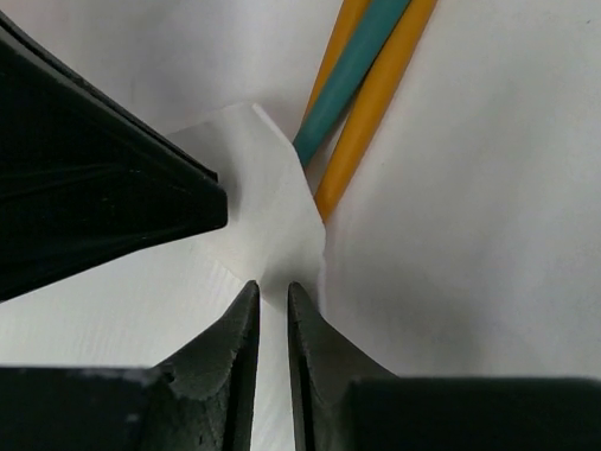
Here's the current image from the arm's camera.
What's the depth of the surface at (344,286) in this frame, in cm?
14.4 cm
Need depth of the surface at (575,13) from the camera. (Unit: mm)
112 mm
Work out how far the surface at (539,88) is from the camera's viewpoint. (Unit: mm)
116 mm
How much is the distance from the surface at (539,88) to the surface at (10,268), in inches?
5.4 in
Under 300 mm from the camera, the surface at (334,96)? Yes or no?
Yes
